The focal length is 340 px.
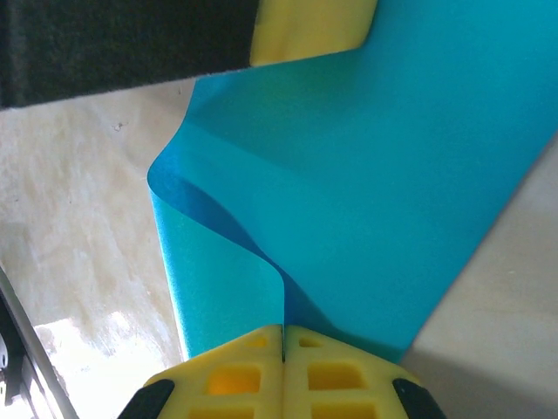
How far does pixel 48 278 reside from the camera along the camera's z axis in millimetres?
224

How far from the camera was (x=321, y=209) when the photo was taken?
3.44 inches

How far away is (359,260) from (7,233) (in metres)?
0.314

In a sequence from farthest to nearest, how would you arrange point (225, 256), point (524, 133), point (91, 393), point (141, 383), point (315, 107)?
point (91, 393) → point (141, 383) → point (225, 256) → point (315, 107) → point (524, 133)

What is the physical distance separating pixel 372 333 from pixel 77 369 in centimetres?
19.8

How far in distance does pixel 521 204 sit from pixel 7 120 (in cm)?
32.6

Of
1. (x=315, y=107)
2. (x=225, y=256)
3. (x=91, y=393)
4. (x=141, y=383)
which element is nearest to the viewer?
(x=315, y=107)

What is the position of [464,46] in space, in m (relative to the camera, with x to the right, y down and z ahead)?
(0.036, -0.032, 0.066)

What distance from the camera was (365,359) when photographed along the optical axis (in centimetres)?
7.1

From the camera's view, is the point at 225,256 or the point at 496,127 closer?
the point at 496,127

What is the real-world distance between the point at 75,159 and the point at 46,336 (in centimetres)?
13.3

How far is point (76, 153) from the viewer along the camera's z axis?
18.4 centimetres

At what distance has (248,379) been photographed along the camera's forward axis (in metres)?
0.072

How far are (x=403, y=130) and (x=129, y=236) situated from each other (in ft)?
0.414

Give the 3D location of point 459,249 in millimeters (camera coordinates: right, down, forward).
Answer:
(37, 7, 69)

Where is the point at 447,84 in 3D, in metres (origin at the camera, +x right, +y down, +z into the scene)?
(0.034, -0.026, 0.068)

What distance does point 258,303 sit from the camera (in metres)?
0.103

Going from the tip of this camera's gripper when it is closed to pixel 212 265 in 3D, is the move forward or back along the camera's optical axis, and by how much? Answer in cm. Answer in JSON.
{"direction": "forward", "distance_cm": 2.0}

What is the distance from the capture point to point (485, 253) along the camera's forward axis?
67 mm

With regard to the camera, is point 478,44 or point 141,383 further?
point 141,383

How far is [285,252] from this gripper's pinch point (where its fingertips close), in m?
0.025

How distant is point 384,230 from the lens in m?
0.078

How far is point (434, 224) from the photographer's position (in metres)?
0.072

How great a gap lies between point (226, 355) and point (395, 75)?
7.1 centimetres

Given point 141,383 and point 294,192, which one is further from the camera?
point 141,383

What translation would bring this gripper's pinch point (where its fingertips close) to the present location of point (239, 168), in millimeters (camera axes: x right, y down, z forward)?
(-13, -49, 11)

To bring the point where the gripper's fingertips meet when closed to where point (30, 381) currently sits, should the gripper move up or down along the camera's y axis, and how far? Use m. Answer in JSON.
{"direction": "down", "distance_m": 0.095}
